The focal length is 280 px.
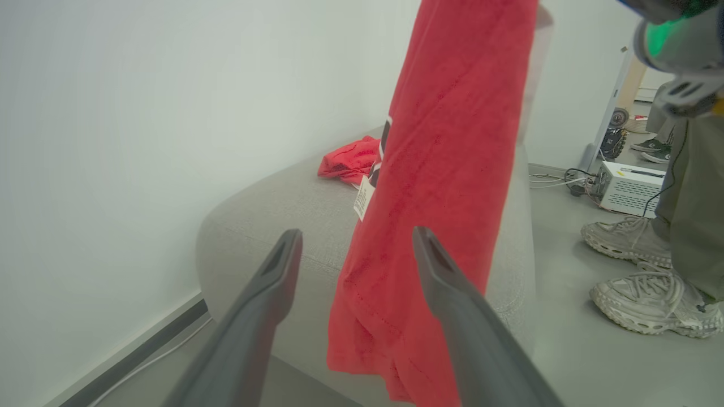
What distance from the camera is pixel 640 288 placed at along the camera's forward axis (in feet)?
2.17

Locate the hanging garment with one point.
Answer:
(447, 187)

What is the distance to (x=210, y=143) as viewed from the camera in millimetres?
592

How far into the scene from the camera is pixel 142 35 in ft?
1.39

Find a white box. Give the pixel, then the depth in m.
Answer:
[627, 189], 1.119 m

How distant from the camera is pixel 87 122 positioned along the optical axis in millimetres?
397

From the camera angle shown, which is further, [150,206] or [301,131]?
[301,131]

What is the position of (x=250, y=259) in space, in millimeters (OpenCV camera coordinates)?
(-175, 68, 420)

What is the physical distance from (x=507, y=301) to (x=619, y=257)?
0.88 meters

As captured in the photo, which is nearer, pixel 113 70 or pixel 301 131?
pixel 113 70

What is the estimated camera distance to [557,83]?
130.8 centimetres

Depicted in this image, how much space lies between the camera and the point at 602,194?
46.99 inches

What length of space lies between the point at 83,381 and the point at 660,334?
1281 millimetres

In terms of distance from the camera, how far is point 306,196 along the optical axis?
1.600 feet

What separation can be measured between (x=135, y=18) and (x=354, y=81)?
28.25 inches

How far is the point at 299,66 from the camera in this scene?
74.7 cm

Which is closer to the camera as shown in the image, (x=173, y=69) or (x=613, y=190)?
(x=173, y=69)

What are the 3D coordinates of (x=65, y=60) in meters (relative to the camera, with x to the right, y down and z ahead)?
(-0.418, -0.218, 0.351)

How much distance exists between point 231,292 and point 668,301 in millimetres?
971
